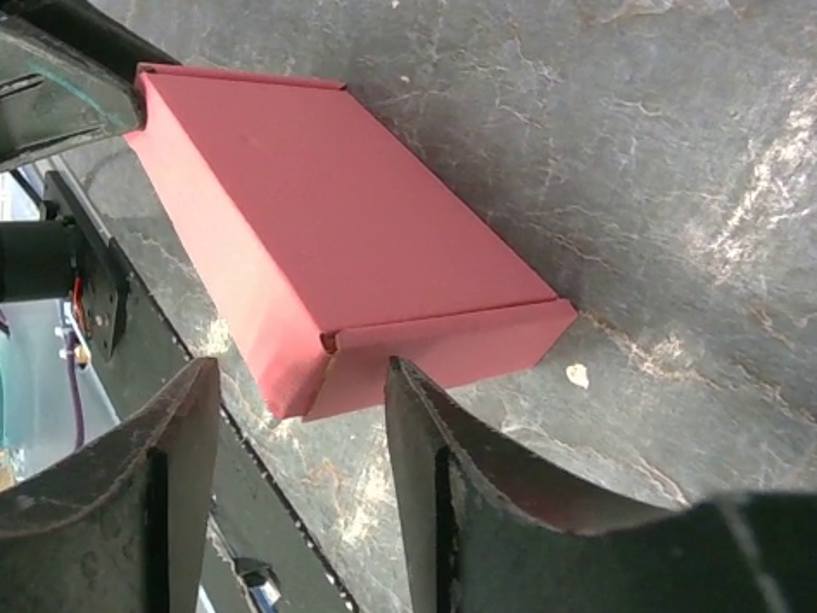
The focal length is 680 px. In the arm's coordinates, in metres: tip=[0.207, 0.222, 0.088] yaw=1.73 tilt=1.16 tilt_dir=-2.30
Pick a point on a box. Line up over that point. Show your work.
Box: at (341, 261)
Going straight down, the gripper lands at: (299, 372)
Error right in the image ≈ -0.005 m (as if seen from straight overhead; perspective puts the point's pixel right of the landing spot)
Error up in the image ≈ 0.023 m
Image right, in the arm's axes = (cos(yaw), sin(yaw)) = (cos(1.73), sin(1.73)) = (-0.159, 0.987)
Image up, in the arm's axes = (-sin(yaw), cos(yaw)) = (-0.987, -0.159)
Move = error right · image right + error up · image up = -0.005 · (-0.159, 0.987) + 0.023 · (-0.987, -0.159) = (-0.022, -0.009) m
Goal = tip + move = (0.207, 0.222) + (-0.022, -0.009) = (0.185, 0.213) m
Distance to move = √((-0.022)² + (-0.009)²) = 0.024 m
Already lined up (within 0.02 m)? 0.024 ≥ 0.02, so no
